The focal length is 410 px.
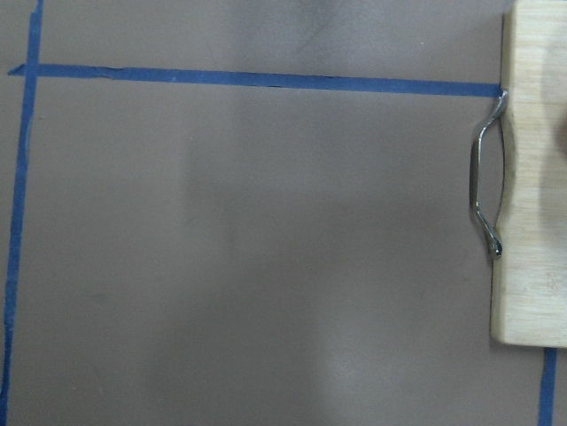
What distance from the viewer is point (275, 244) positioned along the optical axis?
1.007ft

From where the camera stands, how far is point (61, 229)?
31.6 centimetres

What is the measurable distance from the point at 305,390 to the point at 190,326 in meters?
0.098

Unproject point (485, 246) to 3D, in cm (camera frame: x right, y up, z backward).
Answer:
(14.7, -2.5, -29.8)

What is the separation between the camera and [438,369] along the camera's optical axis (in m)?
0.298

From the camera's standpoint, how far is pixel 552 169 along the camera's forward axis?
28.1cm

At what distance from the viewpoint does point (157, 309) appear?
311mm

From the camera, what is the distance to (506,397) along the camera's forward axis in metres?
0.295

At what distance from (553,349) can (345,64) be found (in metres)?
0.258

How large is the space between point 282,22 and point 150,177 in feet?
0.510

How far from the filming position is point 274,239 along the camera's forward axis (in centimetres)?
30.7

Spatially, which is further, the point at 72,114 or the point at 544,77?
the point at 72,114

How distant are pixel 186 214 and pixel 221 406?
14.6 cm

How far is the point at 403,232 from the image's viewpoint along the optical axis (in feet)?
0.991

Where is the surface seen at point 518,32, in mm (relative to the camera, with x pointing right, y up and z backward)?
(166, 126, -287)

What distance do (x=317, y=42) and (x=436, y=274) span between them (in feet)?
0.639

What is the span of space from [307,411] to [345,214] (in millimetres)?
148

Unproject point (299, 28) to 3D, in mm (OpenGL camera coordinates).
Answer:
(12, 139, -311)

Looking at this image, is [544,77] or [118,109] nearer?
[544,77]

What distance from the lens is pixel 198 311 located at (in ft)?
1.013
